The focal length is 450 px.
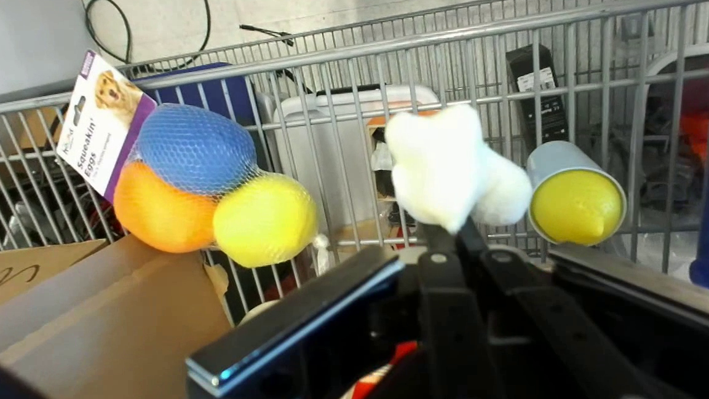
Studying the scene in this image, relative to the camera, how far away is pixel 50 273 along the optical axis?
38.4 centimetres

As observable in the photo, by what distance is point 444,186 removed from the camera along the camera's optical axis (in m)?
0.156

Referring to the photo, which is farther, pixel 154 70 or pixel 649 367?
pixel 154 70

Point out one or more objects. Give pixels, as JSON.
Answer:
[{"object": "grey wire shelf", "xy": [443, 37]}]

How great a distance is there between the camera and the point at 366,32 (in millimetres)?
968

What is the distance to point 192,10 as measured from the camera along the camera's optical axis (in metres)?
1.048

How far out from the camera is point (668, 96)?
677mm

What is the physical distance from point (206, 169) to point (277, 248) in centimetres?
7.4

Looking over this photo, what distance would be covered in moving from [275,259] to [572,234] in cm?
20.0

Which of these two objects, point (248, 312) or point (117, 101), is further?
point (248, 312)

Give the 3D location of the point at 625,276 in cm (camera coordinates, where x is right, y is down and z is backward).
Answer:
(6.9, 2.0, -11.4)

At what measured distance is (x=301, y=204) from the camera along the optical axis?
0.327 metres

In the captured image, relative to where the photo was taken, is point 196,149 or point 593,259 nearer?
point 593,259

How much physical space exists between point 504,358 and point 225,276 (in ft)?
1.203

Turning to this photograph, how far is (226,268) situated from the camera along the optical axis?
42.1cm

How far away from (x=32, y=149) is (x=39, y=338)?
220 mm

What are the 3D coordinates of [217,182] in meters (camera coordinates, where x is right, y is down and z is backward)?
(-0.094, -0.012, -0.313)

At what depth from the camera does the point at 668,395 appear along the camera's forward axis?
2.87 inches
